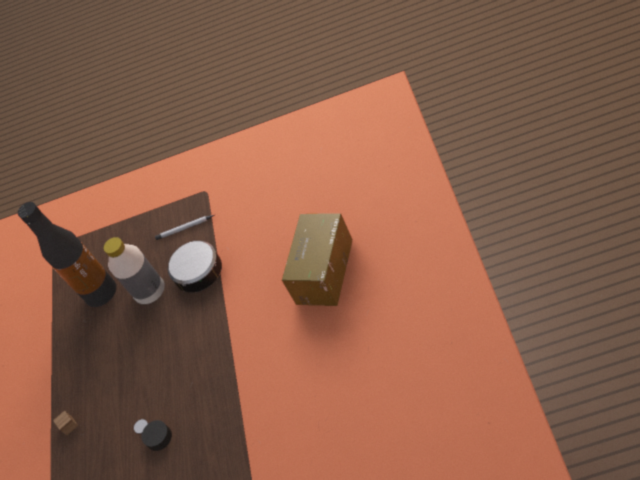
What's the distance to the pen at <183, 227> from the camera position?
Approximately 4.9ft.
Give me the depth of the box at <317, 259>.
Approximately 4.2ft.
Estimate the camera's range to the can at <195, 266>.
Approximately 4.6ft.
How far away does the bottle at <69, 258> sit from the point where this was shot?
Approximately 4.4ft.
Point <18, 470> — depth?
Approximately 4.3ft.
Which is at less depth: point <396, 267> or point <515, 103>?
Point <396, 267>.
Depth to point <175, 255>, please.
Approximately 4.7ft.
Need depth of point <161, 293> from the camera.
Approximately 4.7ft.
